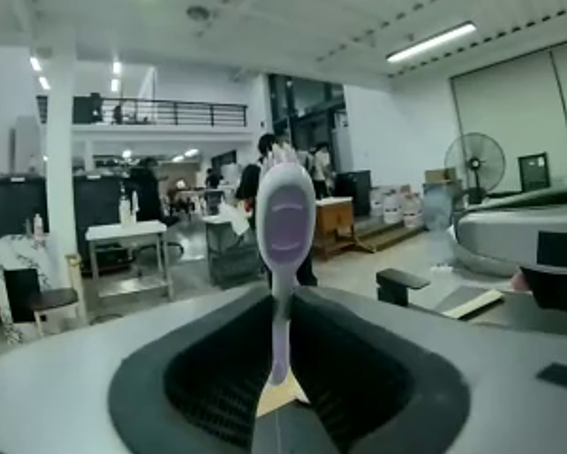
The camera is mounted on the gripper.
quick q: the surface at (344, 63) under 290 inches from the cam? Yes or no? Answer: yes
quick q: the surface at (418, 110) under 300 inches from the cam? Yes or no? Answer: yes
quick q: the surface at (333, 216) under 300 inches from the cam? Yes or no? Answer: yes
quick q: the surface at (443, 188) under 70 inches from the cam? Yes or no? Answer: no
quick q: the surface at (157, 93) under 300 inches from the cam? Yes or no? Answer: yes
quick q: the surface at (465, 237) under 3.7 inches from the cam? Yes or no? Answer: no
